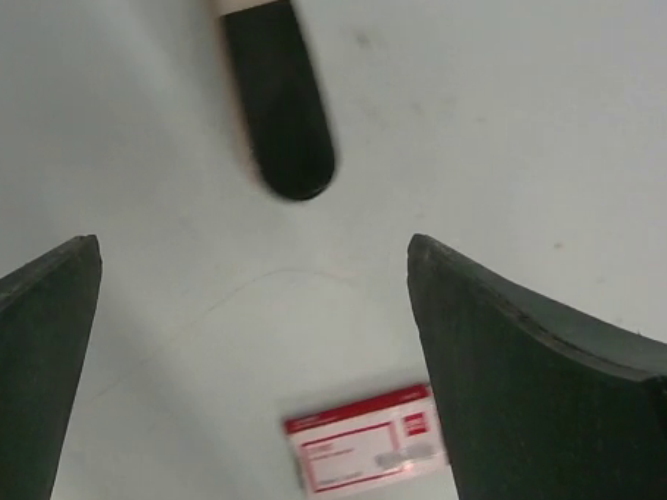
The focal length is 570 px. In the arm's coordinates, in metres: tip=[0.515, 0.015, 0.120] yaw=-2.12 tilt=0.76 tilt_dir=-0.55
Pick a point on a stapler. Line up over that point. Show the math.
Stapler: pixel (257, 21)
Where the gripper would land: (248, 176)
Error right in the image ≈ 0.004 m
Error up in the image ≈ 0.063 m
Image right, in the arm's axes = (cos(yaw), sin(yaw)) = (cos(-2.12), sin(-2.12)) = (-0.522, -0.853)
Image up, in the arm's axes = (-sin(yaw), cos(yaw)) = (0.853, -0.522)
Move = error right * image right + error up * image up = 0.004 * (-0.522, -0.853) + 0.063 * (0.853, -0.522) = (0.052, -0.036) m
Target = tip + move = (0.515, 0.015) + (0.052, -0.036) = (0.567, -0.021) m
Length of the move = sqrt(0.052^2 + (-0.036)^2) = 0.063 m
Lined up before the move (within 0.02 m)? 0.063 >= 0.02, so no
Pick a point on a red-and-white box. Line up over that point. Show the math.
Red-and-white box: pixel (367, 458)
Where the gripper would land: (248, 176)
Error right in the image ≈ 0.056 m
Error up in the image ≈ -0.140 m
Image right, in the arm's axes = (cos(yaw), sin(yaw)) = (cos(-2.12), sin(-2.12)) = (-0.522, -0.853)
Image up, in the arm's axes = (-sin(yaw), cos(yaw)) = (0.853, -0.522)
Move = error right * image right + error up * image up = 0.056 * (-0.522, -0.853) + (-0.140) * (0.853, -0.522) = (-0.149, 0.025) m
Target = tip + move = (0.515, 0.015) + (-0.149, 0.025) = (0.366, 0.040) m
Length of the move = sqrt((-0.149)^2 + 0.025^2) = 0.151 m
Lined up before the move (within 0.02 m)? 0.151 >= 0.02, so no
